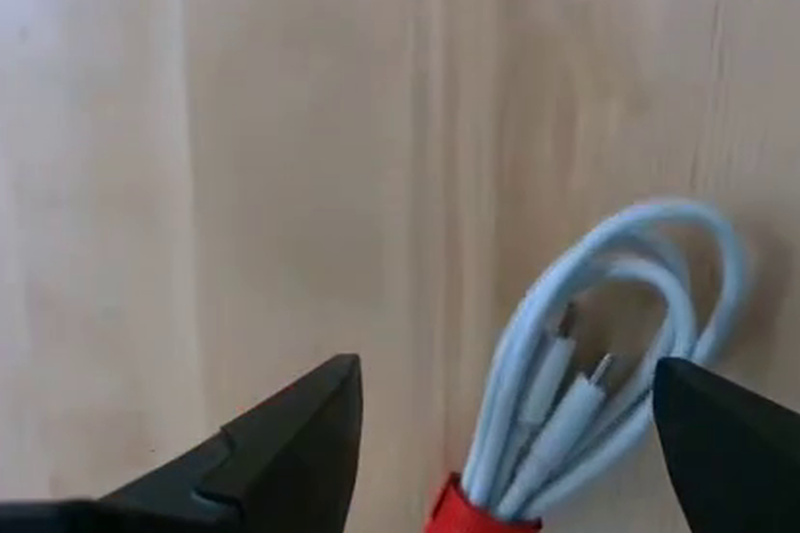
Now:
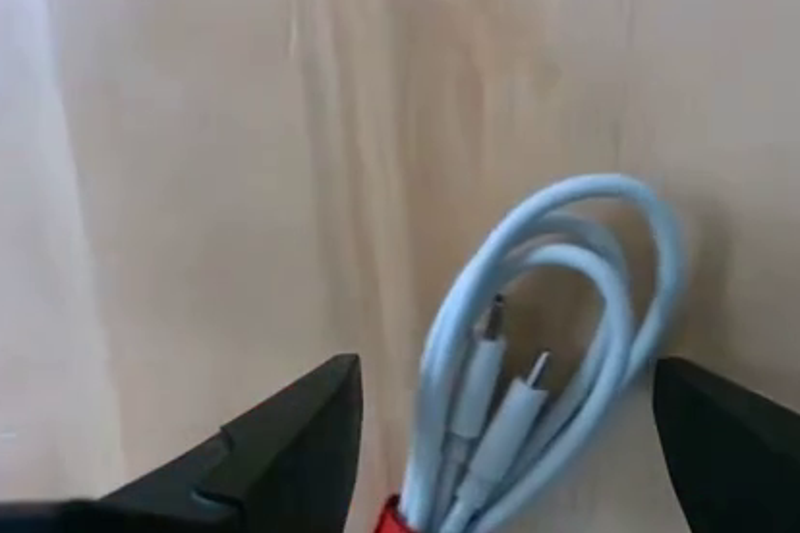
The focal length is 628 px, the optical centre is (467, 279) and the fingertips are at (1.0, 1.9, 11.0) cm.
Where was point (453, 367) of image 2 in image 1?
[525, 362]
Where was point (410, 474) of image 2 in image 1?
[474, 455]
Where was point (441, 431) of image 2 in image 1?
[509, 417]
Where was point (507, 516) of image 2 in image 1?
[557, 499]
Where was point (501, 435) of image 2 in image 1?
[561, 424]
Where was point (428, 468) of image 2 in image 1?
[492, 450]
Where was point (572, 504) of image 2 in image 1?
[618, 494]
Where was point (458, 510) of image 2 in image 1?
[516, 490]
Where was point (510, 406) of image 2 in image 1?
[572, 399]
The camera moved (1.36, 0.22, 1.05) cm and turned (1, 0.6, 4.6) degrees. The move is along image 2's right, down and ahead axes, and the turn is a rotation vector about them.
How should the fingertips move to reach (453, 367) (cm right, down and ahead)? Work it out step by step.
Match in image 1: (525, 362)
Lens distortion: small
With the camera's turn undone = (525, 362) rotated by (-1, -0.6, -4.6) degrees = (525, 368)
Shift in x = 525 − 453 = 72 px
Pixels from centre = 525 − 467 = 58 px
Depth = (focal length × move right − pixels from centre × move ahead) / shift = (628 × 1.36 − 58 × 1.05) / 72 = (854.08 − 60.9) / 72 = 793.18 / 72 = 11.0 cm
Right of the camera = (x − centre x) × depth / focal length = (453 − 467) × 11.0 / 628 = -0.2 cm
Down from the camera = (y − centre y) × depth / focal length = (367 − 279) × 11.0 / 628 = 1.5 cm
From the fingertips = (right, down, depth) − fingertips = (-0.2, 1.5, 11.0) − (1.0, 1.9, 11.0) = (-1.2, -0.4, 0.0) cm
Between the fingers? yes
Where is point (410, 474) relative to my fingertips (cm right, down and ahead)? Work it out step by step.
Match in image 1: (474, 455)
Lens distortion: small
With the camera's turn undone = (474, 455) rotated by (-1, -0.6, -4.6) degrees = (482, 466)
Shift in x = 482 − 410 = 72 px
Pixels from centre = 482 − 467 = 15 px
Depth = (focal length × move right − pixels from centre × move ahead) / shift = (628 × 1.36 − 15 × 1.05) / 72 = (854.08 − 15.75) / 72 = 838.33 / 72 = 11.6 cm
Right of the camera = (x − centre x) × depth / focal length = (410 − 467) × 11.6 / 628 = -1.1 cm
Down from the camera = (y − centre y) × depth / focal length = (474 − 279) × 11.6 / 628 = 3.6 cm
From the fingertips = (right, down, depth) − fingertips = (-1.1, 3.6, 11.6) − (1.0, 1.9, 11.0) = (-2.1, 1.7, 0.6) cm
Between the fingers? no
